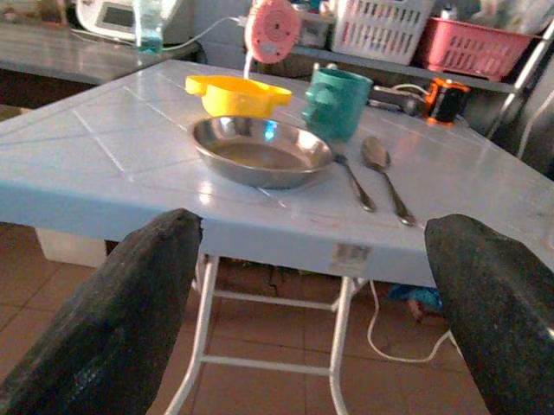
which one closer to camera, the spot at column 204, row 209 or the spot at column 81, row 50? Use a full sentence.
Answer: Of the spot at column 204, row 209 and the spot at column 81, row 50, the one in front from the camera's view is the spot at column 204, row 209.
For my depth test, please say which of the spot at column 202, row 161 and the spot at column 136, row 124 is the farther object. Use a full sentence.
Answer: Of the spot at column 202, row 161 and the spot at column 136, row 124, the more distant from the viewpoint is the spot at column 136, row 124.
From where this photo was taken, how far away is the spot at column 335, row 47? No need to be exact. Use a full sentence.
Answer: The spot at column 335, row 47 has a depth from the camera of 0.93 meters.
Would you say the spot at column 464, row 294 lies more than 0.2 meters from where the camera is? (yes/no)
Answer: No.
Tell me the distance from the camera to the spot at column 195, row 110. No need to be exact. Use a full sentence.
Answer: The range from the camera to the spot at column 195, row 110 is 0.55 meters.
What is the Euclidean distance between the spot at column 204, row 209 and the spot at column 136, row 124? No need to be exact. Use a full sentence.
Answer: The 3D distance between the spot at column 204, row 209 and the spot at column 136, row 124 comes to 0.22 meters.
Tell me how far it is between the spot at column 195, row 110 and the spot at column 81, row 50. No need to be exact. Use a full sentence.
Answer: The distance of the spot at column 195, row 110 from the spot at column 81, row 50 is about 0.51 meters.
